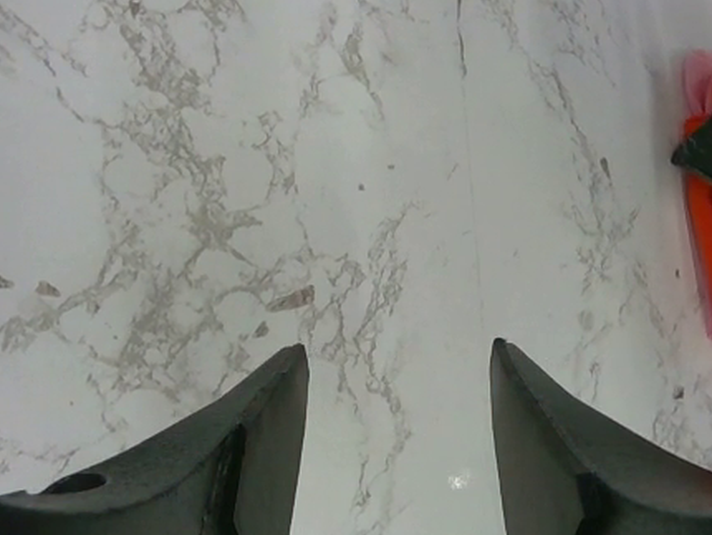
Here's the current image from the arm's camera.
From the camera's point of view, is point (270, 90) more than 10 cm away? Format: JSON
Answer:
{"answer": true}
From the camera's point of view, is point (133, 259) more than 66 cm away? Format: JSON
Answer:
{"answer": false}
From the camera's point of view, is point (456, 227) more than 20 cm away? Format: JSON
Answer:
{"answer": true}
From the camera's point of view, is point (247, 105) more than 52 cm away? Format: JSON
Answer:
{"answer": false}
